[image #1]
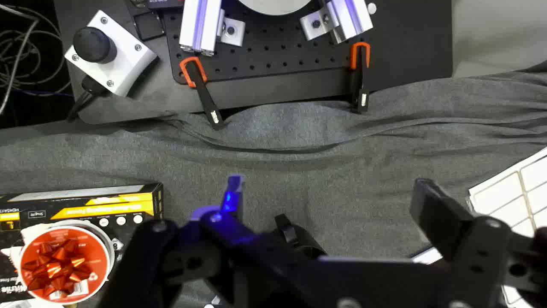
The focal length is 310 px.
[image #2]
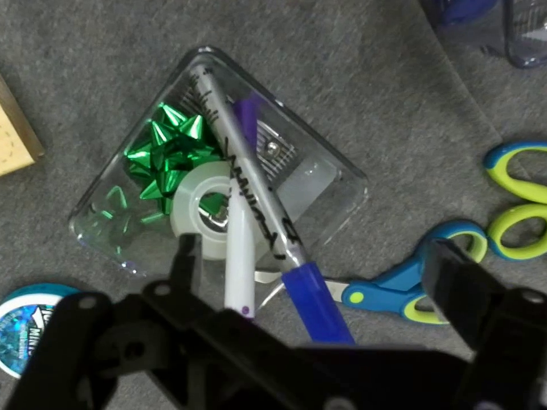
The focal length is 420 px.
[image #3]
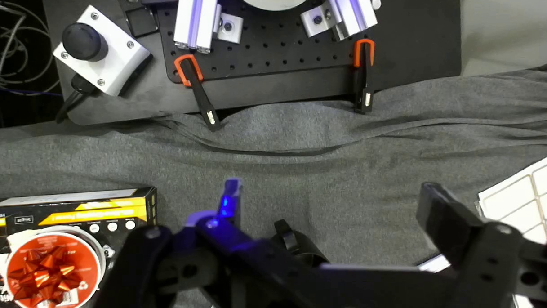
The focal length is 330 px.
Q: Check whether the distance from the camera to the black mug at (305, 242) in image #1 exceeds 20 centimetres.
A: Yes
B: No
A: A
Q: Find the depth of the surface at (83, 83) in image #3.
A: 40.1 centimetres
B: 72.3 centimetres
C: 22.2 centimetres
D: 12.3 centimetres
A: A
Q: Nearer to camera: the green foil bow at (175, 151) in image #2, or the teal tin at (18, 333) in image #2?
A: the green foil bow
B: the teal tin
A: A
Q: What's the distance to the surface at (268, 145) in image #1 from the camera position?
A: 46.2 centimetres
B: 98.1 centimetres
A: A
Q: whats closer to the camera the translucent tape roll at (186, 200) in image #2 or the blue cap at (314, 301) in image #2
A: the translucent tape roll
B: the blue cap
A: B
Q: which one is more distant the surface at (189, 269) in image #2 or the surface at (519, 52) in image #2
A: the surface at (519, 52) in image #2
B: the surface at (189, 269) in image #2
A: A
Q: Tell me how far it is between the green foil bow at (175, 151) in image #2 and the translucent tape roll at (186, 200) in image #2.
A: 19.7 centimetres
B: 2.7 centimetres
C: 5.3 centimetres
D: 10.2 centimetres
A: B
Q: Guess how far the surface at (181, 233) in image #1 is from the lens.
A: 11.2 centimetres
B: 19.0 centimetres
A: A
